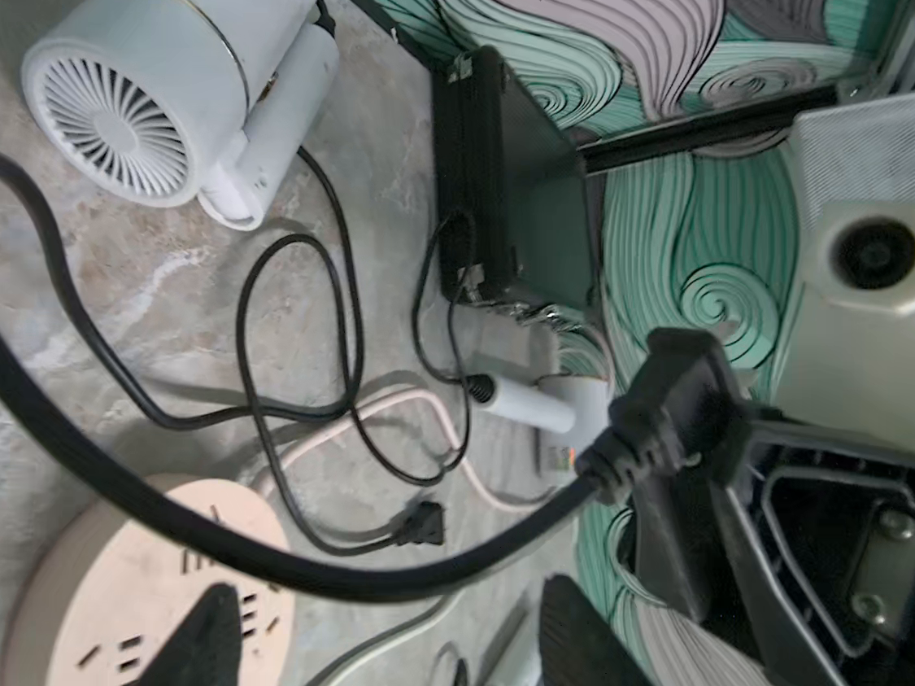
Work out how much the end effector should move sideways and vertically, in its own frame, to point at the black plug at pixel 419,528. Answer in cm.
Right: 2.1cm; down: 22.2cm

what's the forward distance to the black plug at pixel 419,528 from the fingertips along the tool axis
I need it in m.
0.204m

